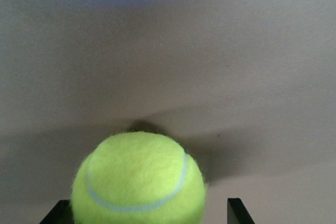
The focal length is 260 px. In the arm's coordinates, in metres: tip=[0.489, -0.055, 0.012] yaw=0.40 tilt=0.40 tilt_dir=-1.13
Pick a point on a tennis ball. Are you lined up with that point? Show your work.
Tennis ball: pixel (139, 198)
Where the gripper would land: (151, 182)
Gap right in the picture ≈ -0.002 m
Gap up in the picture ≈ 0.045 m, ignoring height (the point only appears below the landing spot because of the viewpoint)
Picture right, in the arm's axes = (cos(yaw), sin(yaw)) = (cos(0.40), sin(0.40)) = (0.921, 0.389)
Picture up, in the arm's axes = (-sin(yaw), cos(yaw)) = (-0.389, 0.921)
Move = gap right * picture right + gap up * picture up = -0.002 * (0.921, 0.389) + 0.045 * (-0.389, 0.921) = (-0.019, 0.041) m
Target = tip + move = (0.489, -0.055) + (-0.019, 0.041) = (0.470, -0.014) m
Distance to move = sqrt((-0.019)^2 + 0.041^2) = 0.045 m
Lined up (within 0.02 m)? 0.045 >= 0.02, so no
